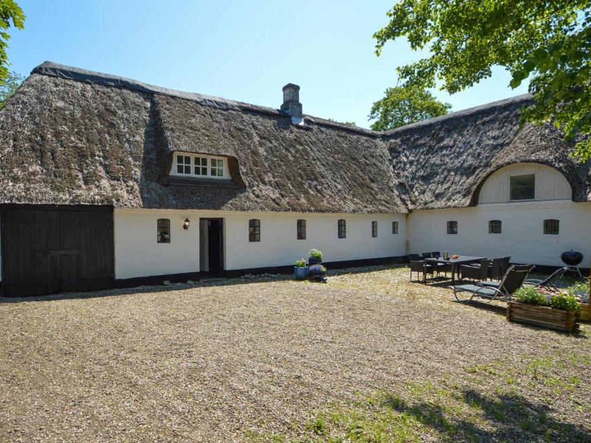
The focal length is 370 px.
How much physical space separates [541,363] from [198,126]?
12.7 meters

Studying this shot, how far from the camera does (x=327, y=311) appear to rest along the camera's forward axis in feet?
28.9

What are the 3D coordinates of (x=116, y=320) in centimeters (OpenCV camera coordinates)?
(-377, 209, 754)

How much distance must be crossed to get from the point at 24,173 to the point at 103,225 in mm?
2500

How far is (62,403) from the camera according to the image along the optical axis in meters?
4.05

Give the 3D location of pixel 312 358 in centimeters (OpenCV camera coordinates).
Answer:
(25, 211, 565)

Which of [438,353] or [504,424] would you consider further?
[438,353]

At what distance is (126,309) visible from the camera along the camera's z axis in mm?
8584

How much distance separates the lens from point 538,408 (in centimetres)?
439

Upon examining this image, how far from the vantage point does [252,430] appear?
371 cm

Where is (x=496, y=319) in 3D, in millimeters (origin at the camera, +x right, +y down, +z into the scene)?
(4422, 2172, 8398)

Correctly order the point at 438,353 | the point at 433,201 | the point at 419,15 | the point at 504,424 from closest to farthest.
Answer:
the point at 504,424 < the point at 438,353 < the point at 419,15 < the point at 433,201

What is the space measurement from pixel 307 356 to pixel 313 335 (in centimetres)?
109

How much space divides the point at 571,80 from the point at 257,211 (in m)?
11.0

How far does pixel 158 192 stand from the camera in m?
11.8

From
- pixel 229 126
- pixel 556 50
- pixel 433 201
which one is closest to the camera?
pixel 556 50

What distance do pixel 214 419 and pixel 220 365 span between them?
1.42 m

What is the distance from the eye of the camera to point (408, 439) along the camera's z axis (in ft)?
11.9

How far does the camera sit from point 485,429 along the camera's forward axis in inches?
153

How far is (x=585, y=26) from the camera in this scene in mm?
4683

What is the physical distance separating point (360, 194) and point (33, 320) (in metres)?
13.6

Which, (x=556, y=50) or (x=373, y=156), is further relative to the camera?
(x=373, y=156)
